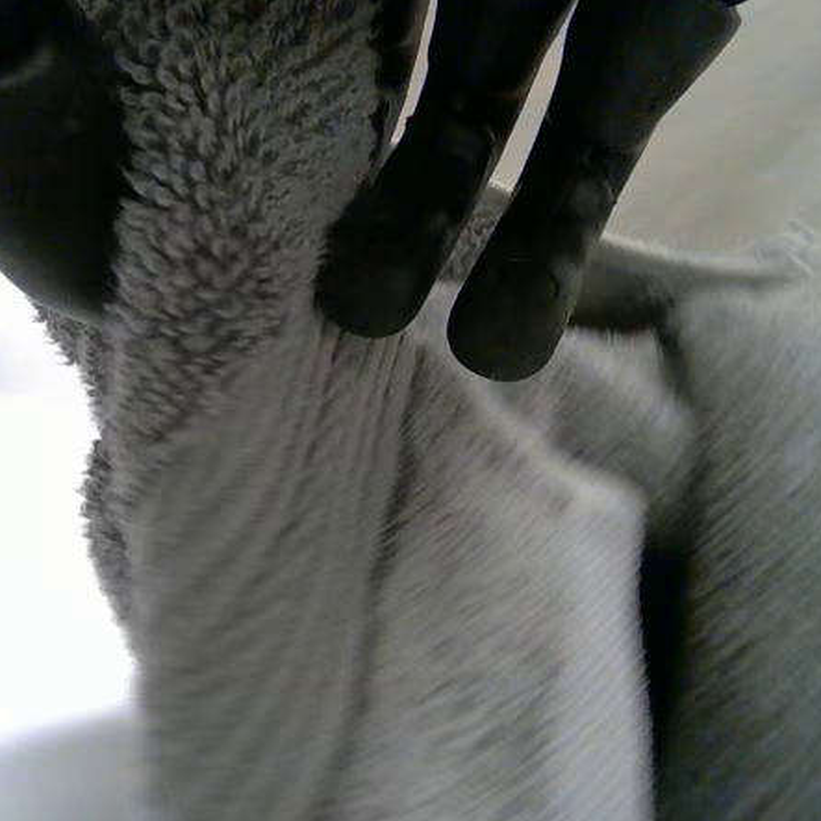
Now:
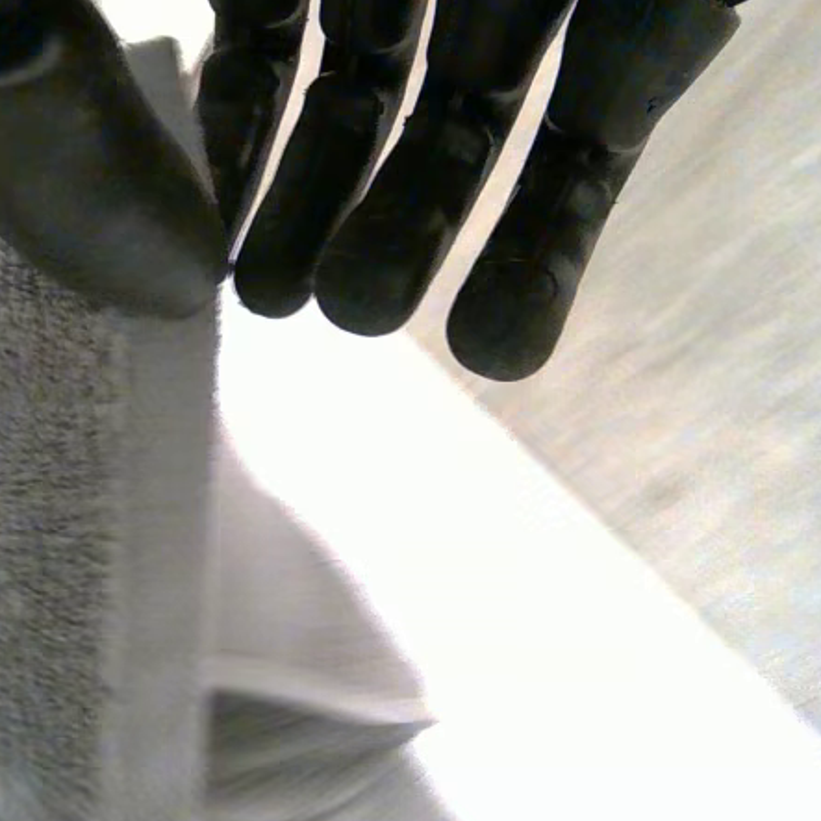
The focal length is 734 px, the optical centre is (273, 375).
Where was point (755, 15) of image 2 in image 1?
[675, 182]
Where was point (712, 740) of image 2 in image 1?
out of view
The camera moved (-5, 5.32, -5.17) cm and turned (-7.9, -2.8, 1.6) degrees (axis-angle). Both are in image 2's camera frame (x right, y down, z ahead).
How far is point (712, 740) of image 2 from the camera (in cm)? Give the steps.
In image 1: out of view, so can't triangulate
Depth ≈ 52.5 cm
